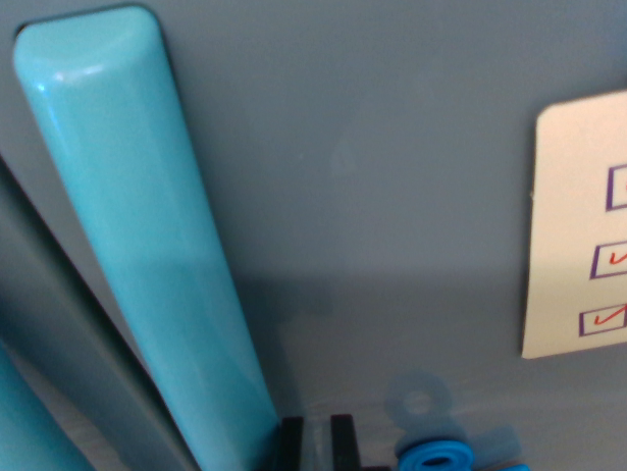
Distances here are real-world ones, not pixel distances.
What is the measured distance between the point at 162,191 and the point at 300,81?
0.096ft

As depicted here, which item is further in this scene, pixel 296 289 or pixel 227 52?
pixel 296 289

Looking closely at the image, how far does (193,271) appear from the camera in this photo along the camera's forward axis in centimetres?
11.3

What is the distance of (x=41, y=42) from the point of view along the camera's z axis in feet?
0.307

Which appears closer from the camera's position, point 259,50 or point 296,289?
point 259,50

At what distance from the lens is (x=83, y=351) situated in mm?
134

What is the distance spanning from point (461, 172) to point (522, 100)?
17 mm

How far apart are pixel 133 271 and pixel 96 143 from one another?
0.080 feet

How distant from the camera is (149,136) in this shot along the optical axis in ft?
0.325

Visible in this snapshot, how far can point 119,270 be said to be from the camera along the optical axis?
11.0 centimetres

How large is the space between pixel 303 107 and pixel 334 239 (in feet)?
0.103

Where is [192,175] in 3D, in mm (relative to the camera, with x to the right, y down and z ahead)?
(-21, -10, 108)

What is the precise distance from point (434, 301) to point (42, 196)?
86 mm

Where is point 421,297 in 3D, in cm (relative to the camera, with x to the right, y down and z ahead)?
(2.5, 1.4, 14.3)

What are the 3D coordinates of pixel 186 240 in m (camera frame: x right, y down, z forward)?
(-0.022, 0.001, 0.109)

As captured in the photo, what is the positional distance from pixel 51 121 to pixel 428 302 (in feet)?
0.292

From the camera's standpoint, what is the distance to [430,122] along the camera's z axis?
0.369 feet

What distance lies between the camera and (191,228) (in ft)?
0.359

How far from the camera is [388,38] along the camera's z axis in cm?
10.2

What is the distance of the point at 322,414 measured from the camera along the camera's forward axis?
171 mm
